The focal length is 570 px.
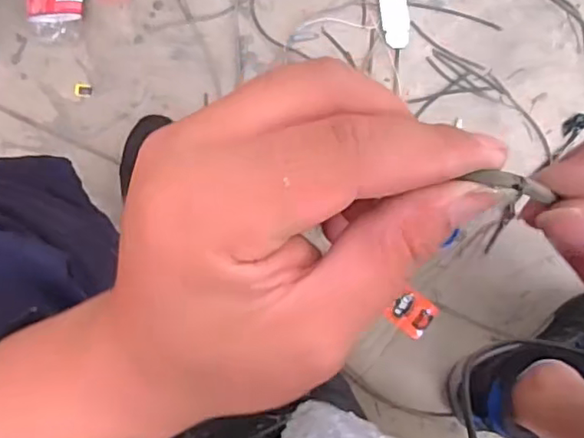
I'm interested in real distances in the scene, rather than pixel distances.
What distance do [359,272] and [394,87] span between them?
642 mm

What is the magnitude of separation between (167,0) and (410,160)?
0.713 metres

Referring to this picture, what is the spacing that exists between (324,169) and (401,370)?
2.248 feet

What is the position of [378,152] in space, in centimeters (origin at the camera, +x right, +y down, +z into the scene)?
(2.0, -1.6, 13.0)

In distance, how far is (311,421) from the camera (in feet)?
1.893

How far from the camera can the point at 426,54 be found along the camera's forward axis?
0.742m

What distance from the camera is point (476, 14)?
736mm

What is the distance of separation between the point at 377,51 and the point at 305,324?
66.1 cm

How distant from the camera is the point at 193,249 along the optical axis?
0.131 metres

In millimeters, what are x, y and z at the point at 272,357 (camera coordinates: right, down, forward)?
(-4, 33, 145)

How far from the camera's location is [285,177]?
0.127m

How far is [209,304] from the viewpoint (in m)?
0.137

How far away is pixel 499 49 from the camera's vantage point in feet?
2.429

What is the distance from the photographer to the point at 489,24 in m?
0.738

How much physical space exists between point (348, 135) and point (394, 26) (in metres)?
0.660

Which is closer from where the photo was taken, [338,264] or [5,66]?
[338,264]

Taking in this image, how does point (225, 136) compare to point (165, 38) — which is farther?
point (165, 38)

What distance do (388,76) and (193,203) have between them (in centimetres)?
66.2

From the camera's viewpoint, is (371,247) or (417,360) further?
(417,360)

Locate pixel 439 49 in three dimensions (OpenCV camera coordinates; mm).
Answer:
(198, -228, 740)

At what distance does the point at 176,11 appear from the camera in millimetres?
759
